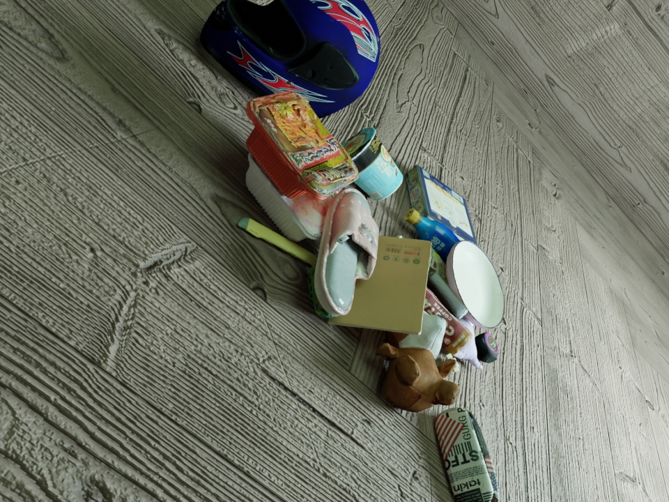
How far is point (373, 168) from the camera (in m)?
1.24
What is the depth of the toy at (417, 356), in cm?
103.8
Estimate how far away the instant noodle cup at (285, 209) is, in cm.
105.9
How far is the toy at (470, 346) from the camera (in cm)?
124.6
